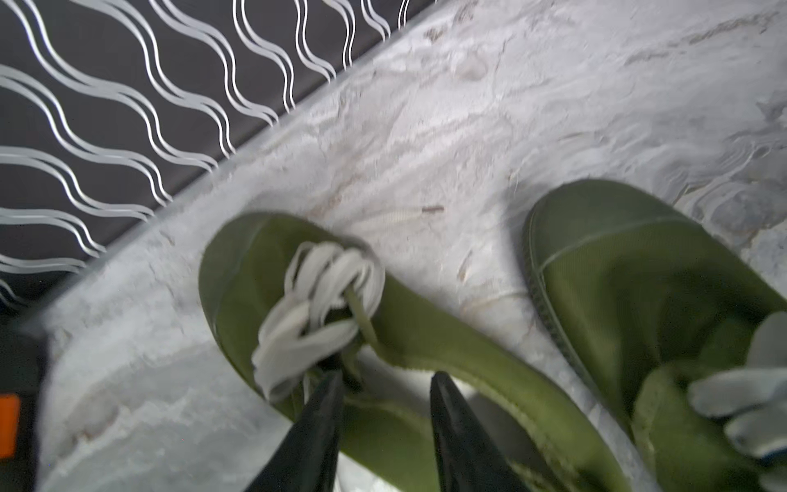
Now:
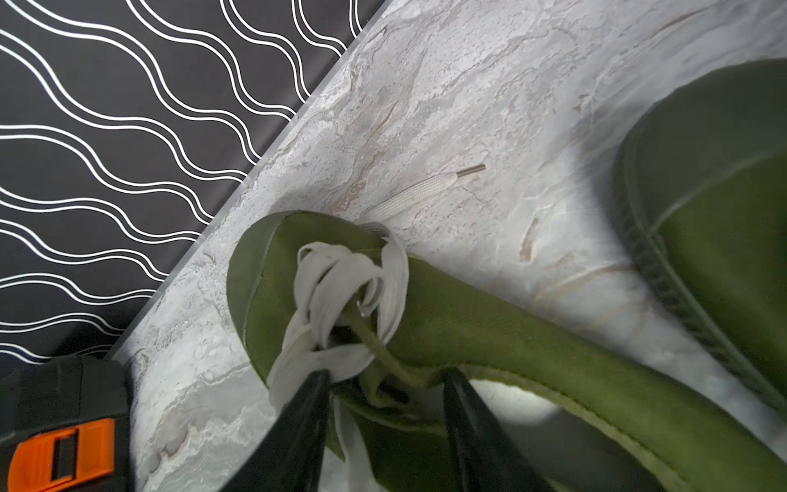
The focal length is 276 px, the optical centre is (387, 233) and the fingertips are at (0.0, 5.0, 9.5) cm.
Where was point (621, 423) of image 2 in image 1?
[515, 401]
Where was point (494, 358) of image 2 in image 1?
[439, 352]
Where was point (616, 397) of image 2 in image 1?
[514, 384]
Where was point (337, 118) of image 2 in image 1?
[322, 136]
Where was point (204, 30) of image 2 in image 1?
[210, 24]
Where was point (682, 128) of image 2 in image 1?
[562, 209]
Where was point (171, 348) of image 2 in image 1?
[106, 326]
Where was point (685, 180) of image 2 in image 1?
[559, 241]
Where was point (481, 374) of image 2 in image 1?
[429, 364]
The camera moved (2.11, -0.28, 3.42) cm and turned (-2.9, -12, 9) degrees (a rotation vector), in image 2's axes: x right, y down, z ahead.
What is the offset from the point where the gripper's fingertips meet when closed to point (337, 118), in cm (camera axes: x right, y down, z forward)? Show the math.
Match in image 1: (322, 136)
Lens distortion: small
Without the rotation = (322, 136) rotated by (2.9, 12, -9) degrees = (365, 130)
Parallax in x = 365 - 337 = 28 px
Pixels from centre = 365 - 387 = -22 px
Depth = (focal length × move right - pixels from centre × move ahead) / parallax = (276 × 2.11 - (-22) × 3.42) / 28 = (582.36 - (-75.24)) / 28 = 657.6 / 28 = 23.5 cm
Right of the camera ≈ -4.3 cm
Down from the camera ≈ -9.2 cm
From the fingertips = (right, down, depth) - fingertips = (-4.3, -9.2, 23.5) - (0.0, 5.0, 9.5) = (-4.3, -14.2, 14.0) cm
If I closed now, would that point be between the fingertips? no
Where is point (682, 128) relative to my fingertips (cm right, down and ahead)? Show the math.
Match in image 1: (562, 209)
Lens distortion: small
Without the rotation = (562, 209) rotated by (2.9, 12, -9) degrees = (650, 152)
Parallax in x = 650 - 682 = -32 px
Pixels from centre = 650 - 387 = 263 px
Depth = (focal length × move right - pixels from centre × move ahead) / parallax = (276 × 2.11 - 263 × 3.42) / (-32) = (582.36 - 899.46) / (-32) = -317.1 / (-32) = 9.9 cm
Right of the camera ≈ 10.6 cm
Down from the camera ≈ -3.5 cm
From the fingertips = (right, down, depth) - fingertips = (10.6, -3.5, 9.9) - (0.0, 5.0, 9.5) = (10.6, -8.5, 0.4) cm
If I closed now, would that point be between the fingertips? no
